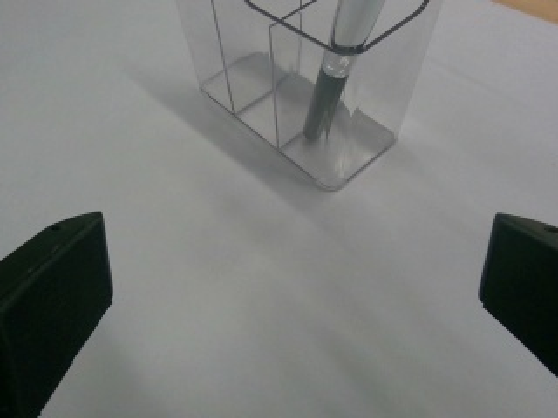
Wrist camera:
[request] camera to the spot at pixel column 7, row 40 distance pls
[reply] Approximately 0.305m.
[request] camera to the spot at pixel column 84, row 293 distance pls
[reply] Approximately 0.078m.
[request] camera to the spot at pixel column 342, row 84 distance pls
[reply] Approximately 0.150m.
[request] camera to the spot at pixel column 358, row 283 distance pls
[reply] Approximately 0.181m.
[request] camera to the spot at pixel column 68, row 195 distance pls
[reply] Approximately 0.216m.
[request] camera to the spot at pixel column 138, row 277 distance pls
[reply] Approximately 0.187m.
